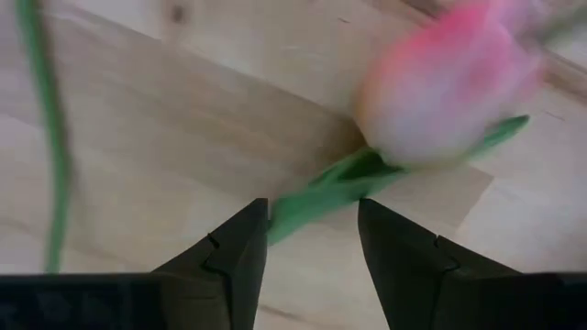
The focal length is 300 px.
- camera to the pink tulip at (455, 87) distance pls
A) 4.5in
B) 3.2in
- B)
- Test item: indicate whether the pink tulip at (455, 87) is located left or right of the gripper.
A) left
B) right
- B)
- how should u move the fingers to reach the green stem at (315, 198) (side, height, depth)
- 0.0in to the left, then 0.1in up, then 0.3in forward
